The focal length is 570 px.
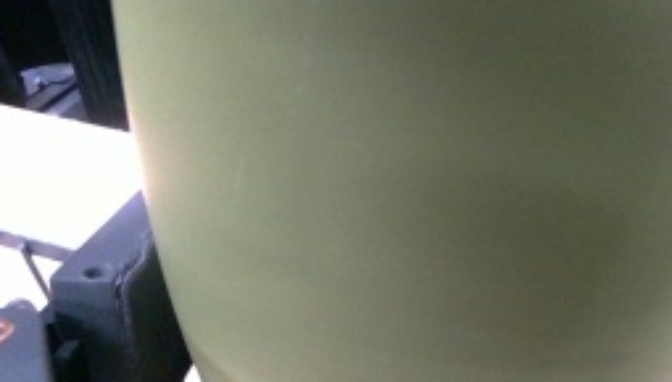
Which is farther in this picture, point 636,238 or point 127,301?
point 127,301

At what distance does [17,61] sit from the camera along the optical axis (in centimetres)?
137.0

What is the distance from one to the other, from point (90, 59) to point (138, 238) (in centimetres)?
145.2

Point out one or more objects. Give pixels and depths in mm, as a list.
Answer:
- green bottle (475, 154): 45 mm

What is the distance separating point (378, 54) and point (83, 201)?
39.9cm

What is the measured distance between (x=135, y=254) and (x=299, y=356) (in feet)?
0.091

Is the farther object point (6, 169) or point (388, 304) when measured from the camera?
point (6, 169)

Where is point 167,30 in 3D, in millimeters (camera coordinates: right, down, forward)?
(-15, -14, 50)

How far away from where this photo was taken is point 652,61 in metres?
0.041

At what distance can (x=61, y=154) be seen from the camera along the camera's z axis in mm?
440

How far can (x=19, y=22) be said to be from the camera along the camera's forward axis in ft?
4.316

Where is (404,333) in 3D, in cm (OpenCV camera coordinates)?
(0.7, 1.4, 5.6)

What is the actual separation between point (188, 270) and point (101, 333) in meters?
0.017

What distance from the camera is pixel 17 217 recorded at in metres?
0.393

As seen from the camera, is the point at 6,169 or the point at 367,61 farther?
the point at 6,169

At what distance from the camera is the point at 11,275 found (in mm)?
356

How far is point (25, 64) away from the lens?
140.0 centimetres

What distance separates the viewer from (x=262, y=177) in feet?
0.171
